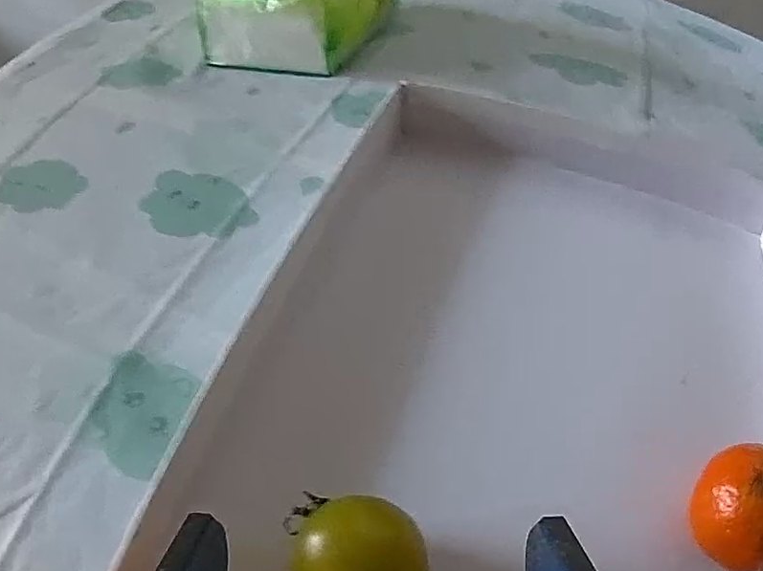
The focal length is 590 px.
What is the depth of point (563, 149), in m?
0.270
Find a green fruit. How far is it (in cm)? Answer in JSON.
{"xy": [362, 562], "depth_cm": 13.6}
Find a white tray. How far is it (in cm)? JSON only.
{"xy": [516, 317], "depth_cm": 22.2}
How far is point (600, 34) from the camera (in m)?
0.388
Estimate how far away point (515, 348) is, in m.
0.213
